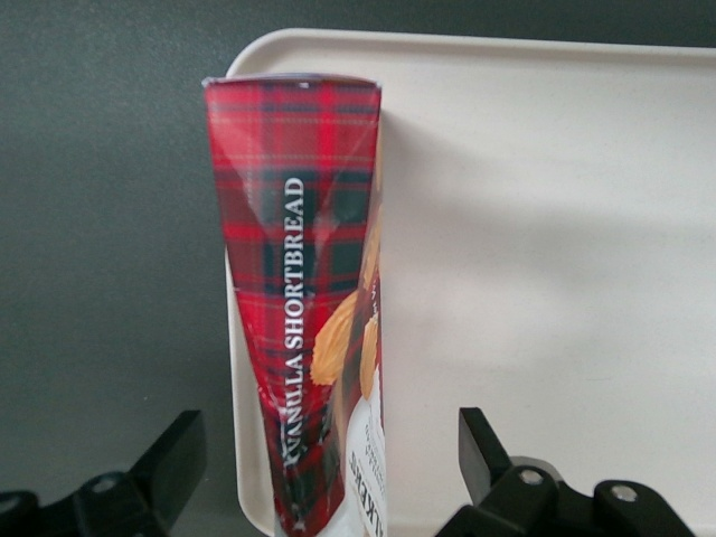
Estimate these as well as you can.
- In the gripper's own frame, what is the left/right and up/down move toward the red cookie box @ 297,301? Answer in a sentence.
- Aiming the tool tip at the red cookie box @ 297,301 without moving forward requires 0.3 centimeters to the left and 5.7 centimeters up.
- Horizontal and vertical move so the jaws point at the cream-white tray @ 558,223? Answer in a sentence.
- You point straight at the cream-white tray @ 558,223 after moving 10.8 centimeters to the right and 6.8 centimeters up.
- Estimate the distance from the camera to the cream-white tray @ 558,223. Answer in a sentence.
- From where the picture was taken, the cream-white tray @ 558,223 is about 21.0 centimeters away.
